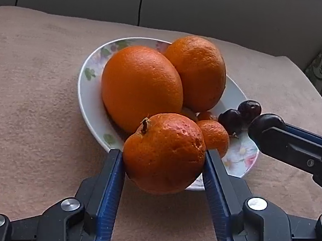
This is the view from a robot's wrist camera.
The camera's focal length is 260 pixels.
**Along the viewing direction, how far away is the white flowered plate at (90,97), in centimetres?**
19.8

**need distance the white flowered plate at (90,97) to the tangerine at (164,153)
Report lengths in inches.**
4.4

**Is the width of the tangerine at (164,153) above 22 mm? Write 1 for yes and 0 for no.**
1

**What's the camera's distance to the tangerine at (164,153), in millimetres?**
105

